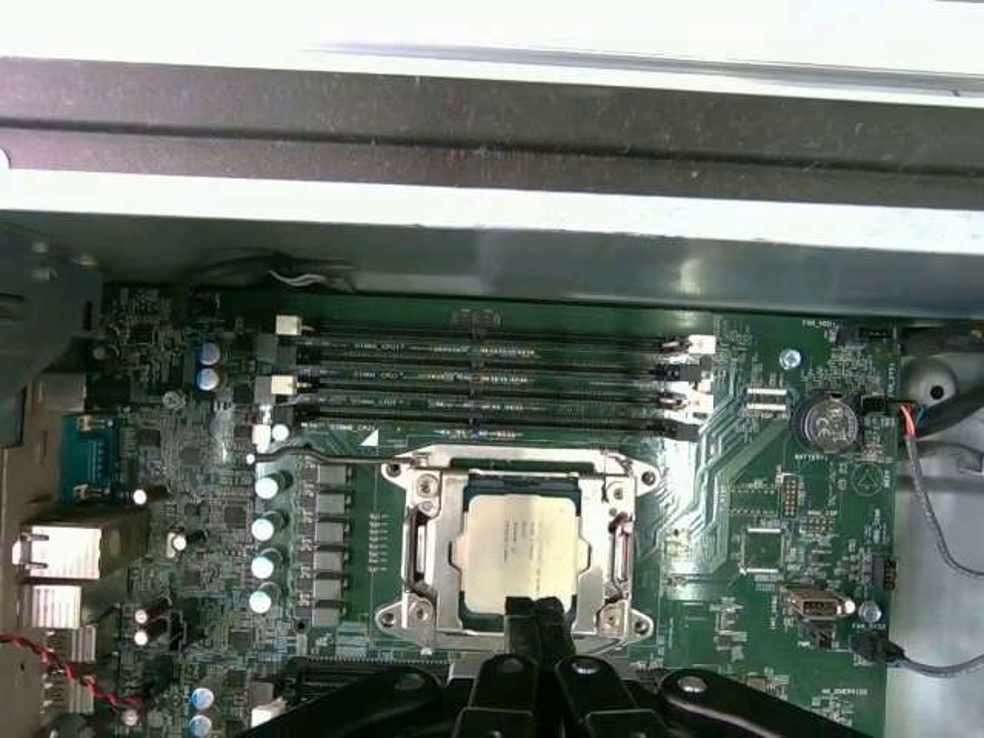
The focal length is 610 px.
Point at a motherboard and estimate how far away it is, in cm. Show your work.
Pixel: (354, 469)
Edge pixels: (141, 511), (890, 528)
Size in the image = √((890 − 141)² + (528 − 511)²) = 749 px
Real size ≈ 28.1 cm
Distance from the camera = focal length × real size ÷ size in the image = 610 × 28.1 ÷ 749 = 22.9 cm
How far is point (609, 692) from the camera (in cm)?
10.0
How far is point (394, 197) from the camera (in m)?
0.076
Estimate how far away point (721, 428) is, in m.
0.229
